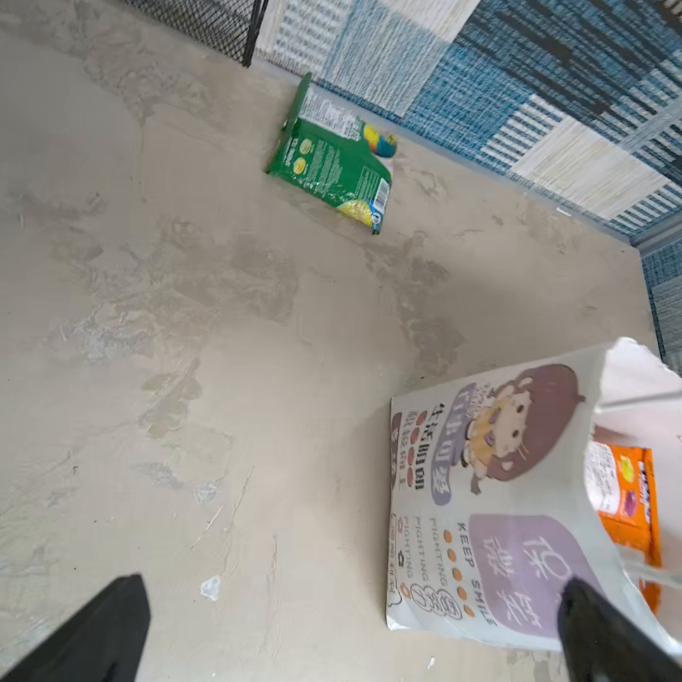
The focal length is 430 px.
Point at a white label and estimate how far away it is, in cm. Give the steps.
Location: (320, 111)
Opposite edges: (303, 101), (361, 125)
Size in the image = sqrt((361 - 303)^2 + (125 - 101)^2) = 63 px
True size: about 7.1 cm
Depth = focal length * true size / size in the image = 430 * 7.1 / 63 = 48.5 cm
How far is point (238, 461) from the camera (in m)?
0.38
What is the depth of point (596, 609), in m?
0.08
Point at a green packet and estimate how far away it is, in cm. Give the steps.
Location: (329, 148)
Opposite edges: (285, 121), (391, 181)
Size in the image = sqrt((391 - 285)^2 + (181 - 121)^2) = 122 px
True size: about 13.5 cm
Depth = focal length * true size / size in the image = 430 * 13.5 / 122 = 47.6 cm
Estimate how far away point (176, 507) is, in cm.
34.7
